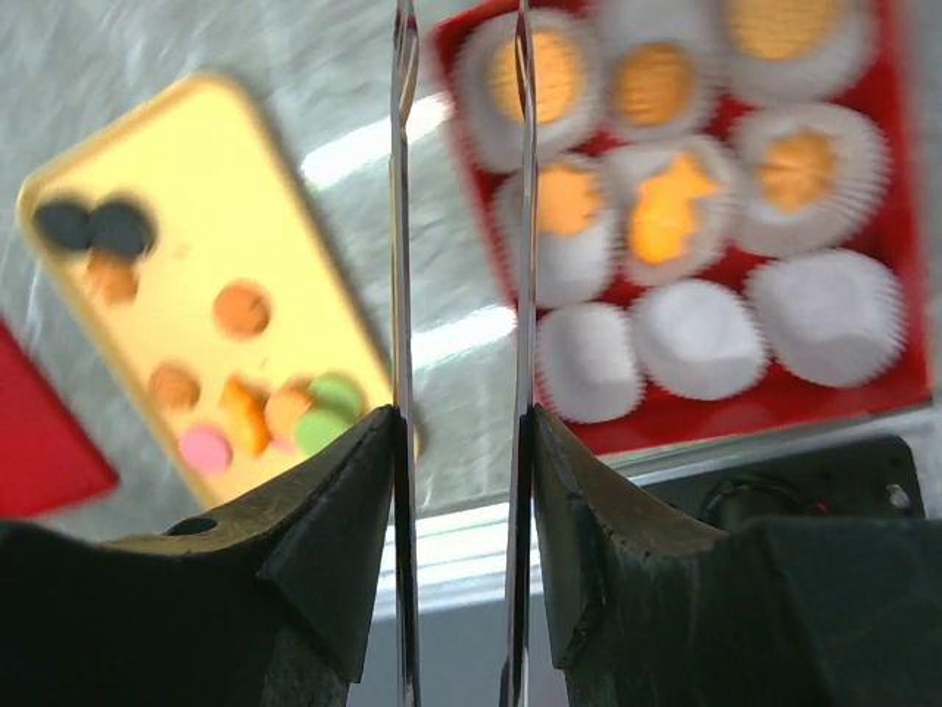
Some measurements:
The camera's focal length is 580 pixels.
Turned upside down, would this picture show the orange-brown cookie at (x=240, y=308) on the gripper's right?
Yes
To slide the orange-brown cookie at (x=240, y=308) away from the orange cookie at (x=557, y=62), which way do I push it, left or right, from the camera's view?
Left
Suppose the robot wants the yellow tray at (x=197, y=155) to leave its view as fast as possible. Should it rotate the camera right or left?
Right
